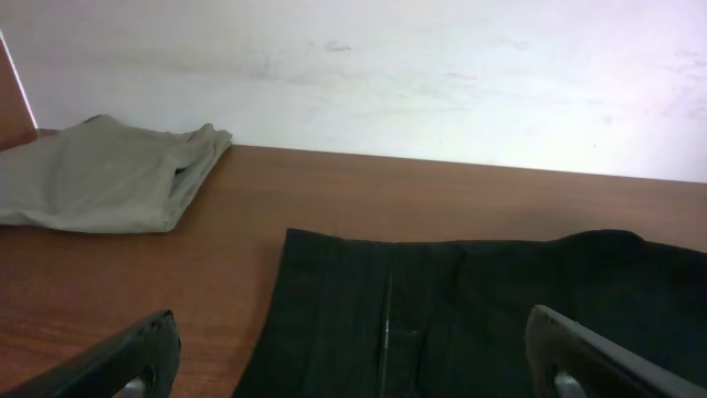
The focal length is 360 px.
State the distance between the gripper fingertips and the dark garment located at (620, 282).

392 mm

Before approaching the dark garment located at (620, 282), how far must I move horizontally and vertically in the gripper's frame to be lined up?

275 mm to the right / 167 mm down

